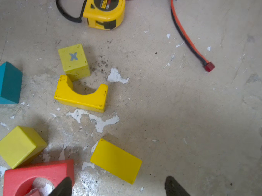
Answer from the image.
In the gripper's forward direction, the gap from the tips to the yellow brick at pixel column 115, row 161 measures 52 mm.
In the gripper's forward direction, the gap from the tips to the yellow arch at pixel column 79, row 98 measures 78 mm.
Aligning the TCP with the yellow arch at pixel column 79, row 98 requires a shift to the left.
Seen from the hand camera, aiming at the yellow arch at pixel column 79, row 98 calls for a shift up.
